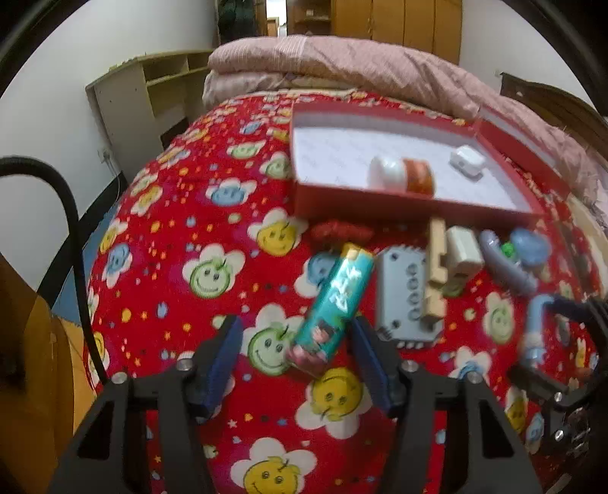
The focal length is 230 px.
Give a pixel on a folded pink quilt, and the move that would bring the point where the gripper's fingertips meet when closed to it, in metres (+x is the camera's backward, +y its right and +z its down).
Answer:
(361,65), offset (-0.377, 0.209, -0.634)

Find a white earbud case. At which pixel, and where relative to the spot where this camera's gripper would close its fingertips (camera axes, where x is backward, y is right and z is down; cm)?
(467, 161), offset (-6.7, 20.3, -15.0)

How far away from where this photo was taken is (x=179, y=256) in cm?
14.6

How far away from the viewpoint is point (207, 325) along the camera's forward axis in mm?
122

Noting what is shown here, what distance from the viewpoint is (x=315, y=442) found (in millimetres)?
89

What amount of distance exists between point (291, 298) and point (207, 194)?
113 millimetres

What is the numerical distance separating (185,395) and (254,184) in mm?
164

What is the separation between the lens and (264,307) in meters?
0.131

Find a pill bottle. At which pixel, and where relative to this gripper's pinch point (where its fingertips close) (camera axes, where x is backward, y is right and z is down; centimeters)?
(402, 175), offset (-0.7, 7.3, -9.2)

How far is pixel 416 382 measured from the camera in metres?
0.062

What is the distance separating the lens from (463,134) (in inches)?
9.35

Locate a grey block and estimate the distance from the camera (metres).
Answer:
[402, 297], 0.124 metres

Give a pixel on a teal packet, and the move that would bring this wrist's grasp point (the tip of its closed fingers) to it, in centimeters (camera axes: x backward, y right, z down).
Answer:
[335, 303], offset (1.0, 2.2, -1.2)

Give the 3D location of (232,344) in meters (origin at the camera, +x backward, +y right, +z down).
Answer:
(-0.099, -0.028, 0.039)

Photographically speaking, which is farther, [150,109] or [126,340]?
[150,109]

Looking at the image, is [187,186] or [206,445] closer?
[206,445]

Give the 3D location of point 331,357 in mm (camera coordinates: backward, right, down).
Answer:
(-109, 19, 49)

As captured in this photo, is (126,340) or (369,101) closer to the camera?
(126,340)

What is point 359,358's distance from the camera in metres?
0.097

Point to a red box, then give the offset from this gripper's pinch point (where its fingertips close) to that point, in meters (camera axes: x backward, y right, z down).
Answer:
(380,197), offset (-0.008, 0.055, -0.075)

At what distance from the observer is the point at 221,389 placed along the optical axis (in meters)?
0.078

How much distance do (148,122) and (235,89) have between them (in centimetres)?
66.5

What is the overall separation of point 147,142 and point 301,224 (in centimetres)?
128.5
